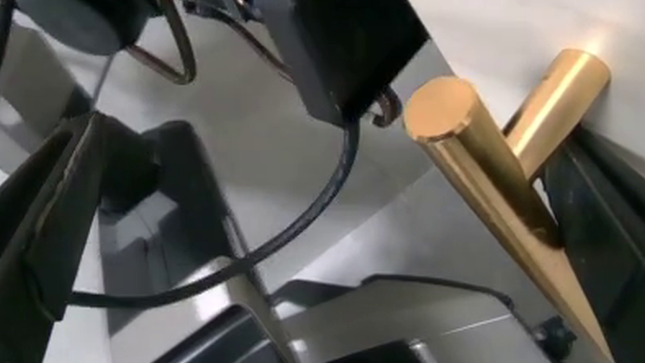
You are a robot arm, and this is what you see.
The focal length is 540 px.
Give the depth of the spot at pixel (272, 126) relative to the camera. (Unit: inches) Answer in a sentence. From the viewpoint of this photo, the spot at pixel (272, 126) is 27 in away.
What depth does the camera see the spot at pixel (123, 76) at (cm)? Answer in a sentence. The spot at pixel (123, 76) is at a depth of 59 cm.
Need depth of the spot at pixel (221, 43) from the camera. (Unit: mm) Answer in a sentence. The camera sees the spot at pixel (221, 43) at a depth of 595 mm.
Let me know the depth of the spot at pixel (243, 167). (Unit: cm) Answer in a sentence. The camera is separated from the spot at pixel (243, 167) by 73 cm.
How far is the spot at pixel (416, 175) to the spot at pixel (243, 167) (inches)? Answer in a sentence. Going straight from the spot at pixel (416, 175) to the spot at pixel (243, 167) covers 11 in.
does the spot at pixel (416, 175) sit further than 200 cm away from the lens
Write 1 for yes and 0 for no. 0
